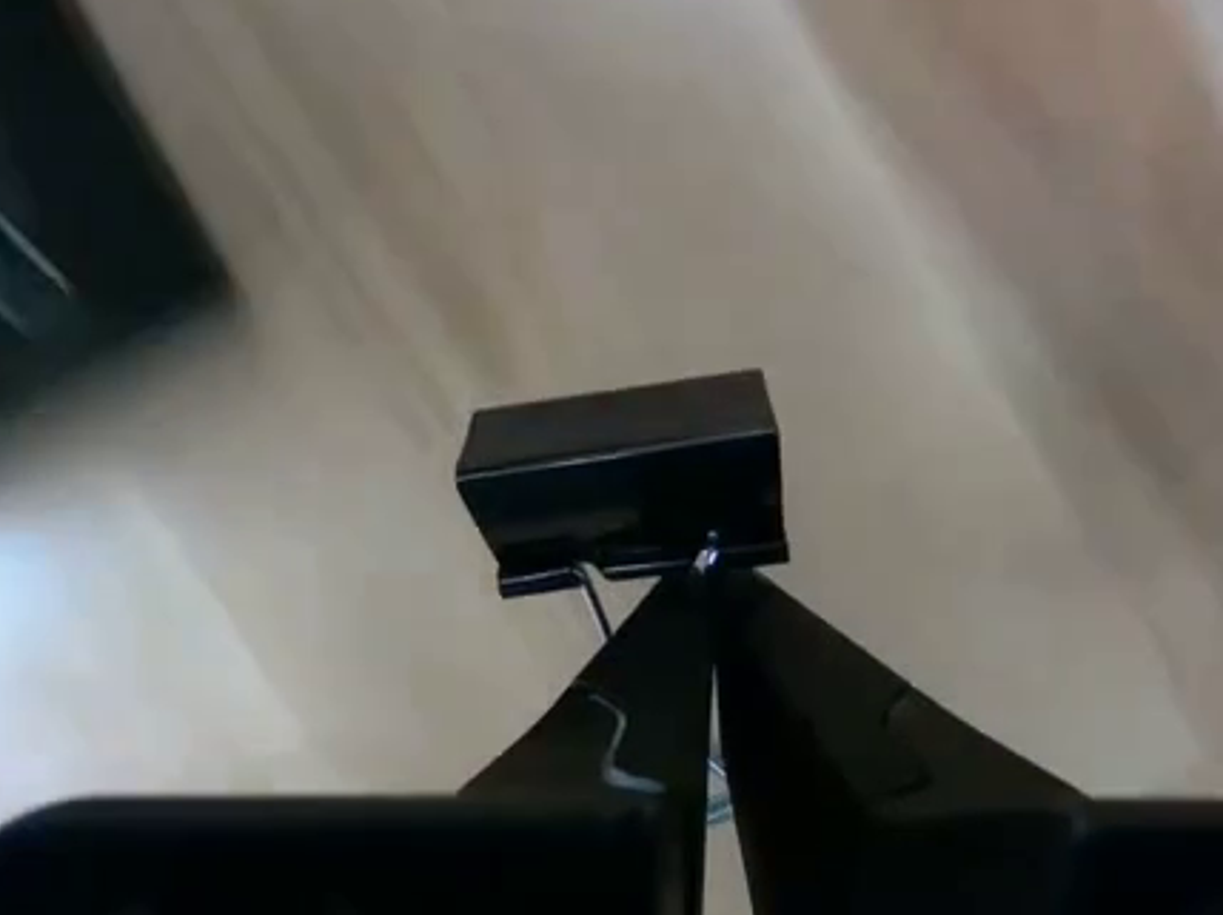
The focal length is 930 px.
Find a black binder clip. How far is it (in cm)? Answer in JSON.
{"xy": [622, 477], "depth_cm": 9.8}
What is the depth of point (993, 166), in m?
0.118
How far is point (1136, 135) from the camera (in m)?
0.115
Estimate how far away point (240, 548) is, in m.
0.143
